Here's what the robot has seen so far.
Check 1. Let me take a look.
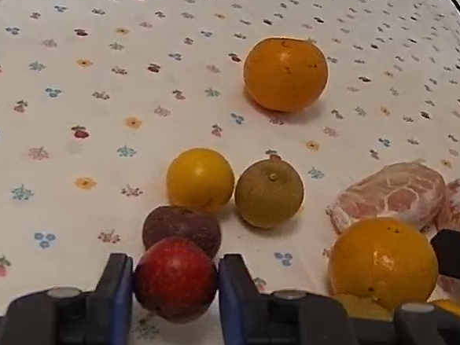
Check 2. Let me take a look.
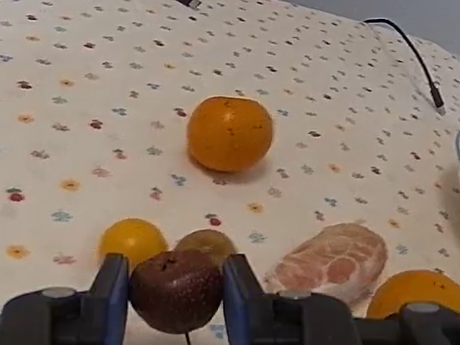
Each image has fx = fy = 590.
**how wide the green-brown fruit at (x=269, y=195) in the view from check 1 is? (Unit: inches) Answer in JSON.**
{"estimate_in": 1.1}

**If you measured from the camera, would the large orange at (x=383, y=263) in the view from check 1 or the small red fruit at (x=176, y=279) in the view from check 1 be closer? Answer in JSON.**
{"estimate": "small red fruit"}

